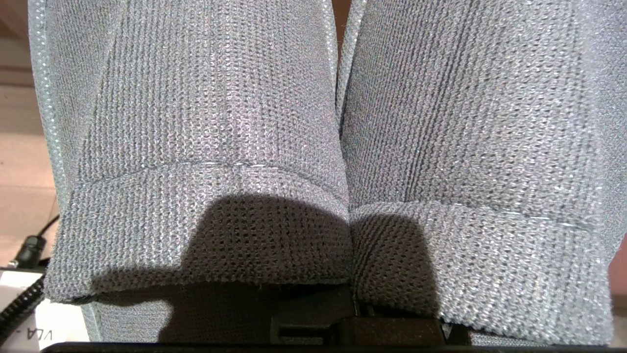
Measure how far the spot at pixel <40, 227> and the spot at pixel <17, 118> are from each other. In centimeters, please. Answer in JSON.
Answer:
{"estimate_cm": 28}
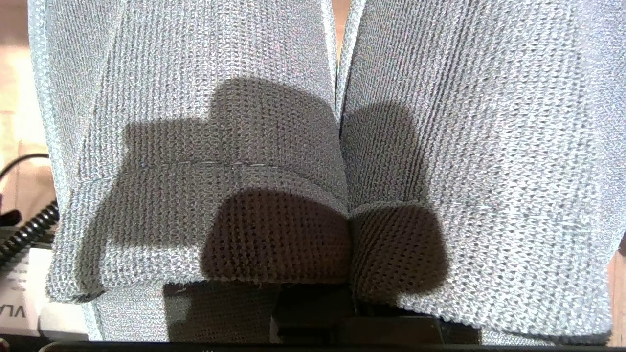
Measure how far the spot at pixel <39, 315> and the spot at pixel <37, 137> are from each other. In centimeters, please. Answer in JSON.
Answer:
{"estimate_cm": 39}
